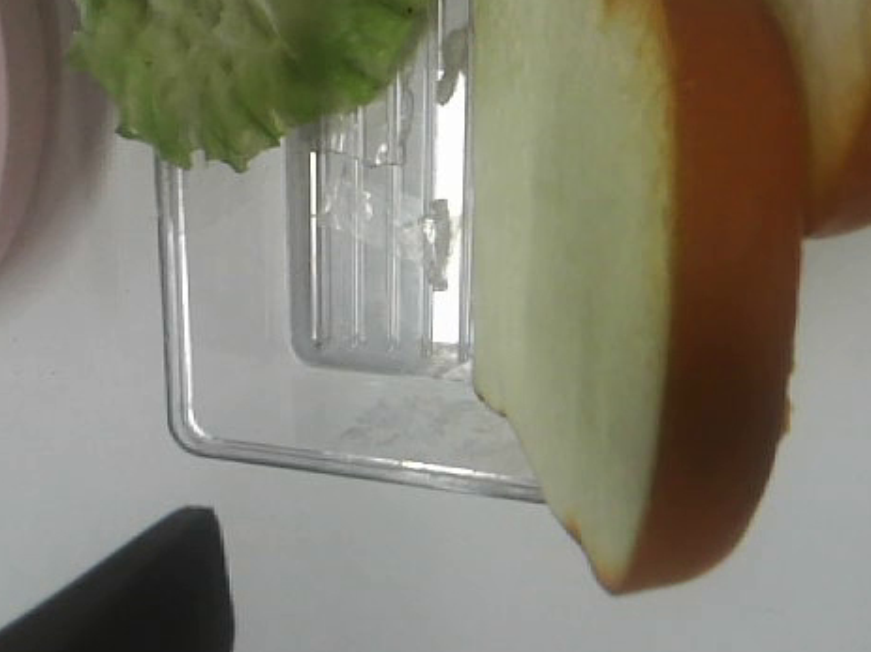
> I'm trying to aim at the bread near <687, 77> — tell me the sideways and up/down shift.
The offset is 1.8 centimeters to the right and 5.7 centimeters up.
> How far forward along the approach axis does the bread near <687, 77> sit relative to the gripper's fingertips?
Approx. 2.4 centimeters.
